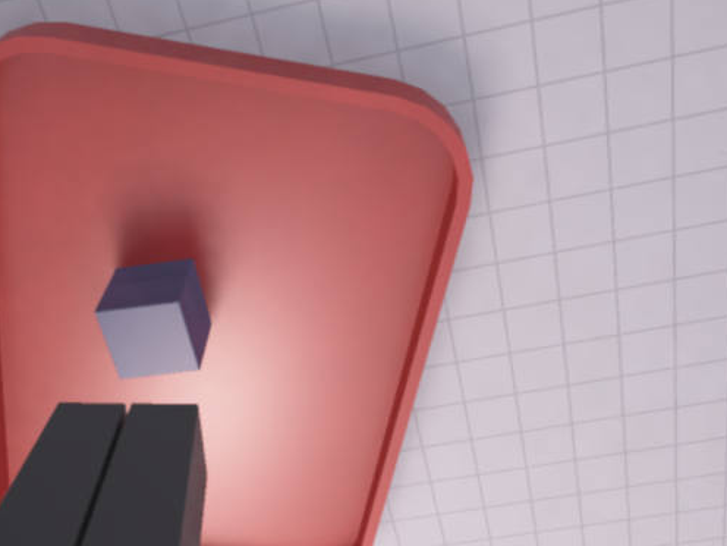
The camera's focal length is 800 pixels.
**Question:** Are the camera and the tray at (271, 250) separated by more than 16 cm?
**Answer:** yes

**Question:** Is pixel (480, 454) at a shallower depth than the block at (154, 319)?
**Answer:** no

**Question:** Depth estimate for pixel (239, 398), please.
**Answer:** Roughly 37.2 cm from the viewpoint.

**Question:** How far is the tray at (271, 250) away from the block at (154, 319)?
**Answer:** Around 5.6 cm.

**Question:** Please compute the straight-line distance between pixel (480, 454) and pixel (235, 179).
**Answer:** The distance is about 18.5 cm.

**Question:** Depth of pixel (538, 241) from the viewer?
**Answer:** Around 33.4 cm.

**Question:** Can you tell how far pixel (548, 297) is from the camera?
**Answer:** Roughly 34.9 cm from the viewpoint.

